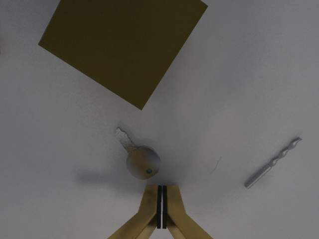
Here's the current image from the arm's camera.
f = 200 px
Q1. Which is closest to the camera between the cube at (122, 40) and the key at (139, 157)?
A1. the cube

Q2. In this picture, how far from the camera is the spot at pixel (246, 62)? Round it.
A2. roughly 13cm

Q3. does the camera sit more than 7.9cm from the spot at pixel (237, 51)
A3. yes

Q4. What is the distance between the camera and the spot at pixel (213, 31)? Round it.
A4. roughly 12cm

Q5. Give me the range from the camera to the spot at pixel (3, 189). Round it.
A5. roughly 14cm

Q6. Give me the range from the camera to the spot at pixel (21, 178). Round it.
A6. roughly 14cm

